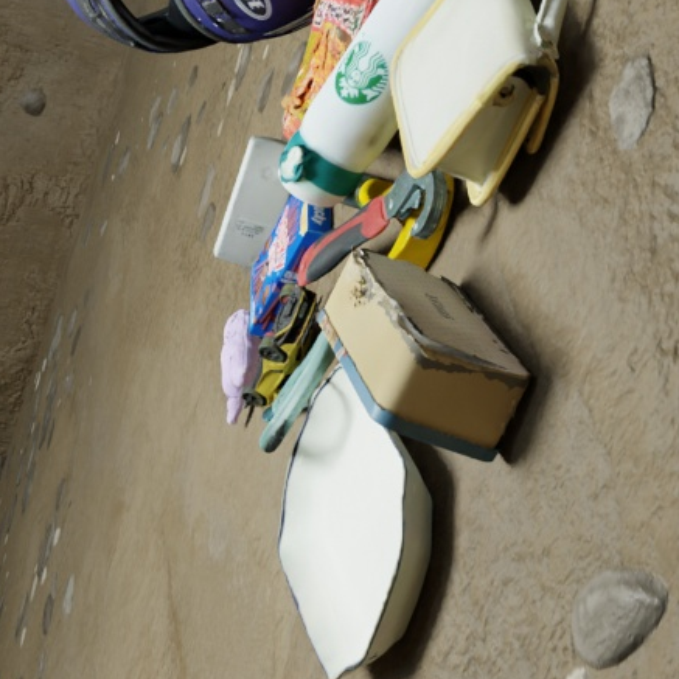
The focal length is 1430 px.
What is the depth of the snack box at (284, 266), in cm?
134.1
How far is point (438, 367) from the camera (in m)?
0.840
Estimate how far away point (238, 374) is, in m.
1.369
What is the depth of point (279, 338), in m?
1.217
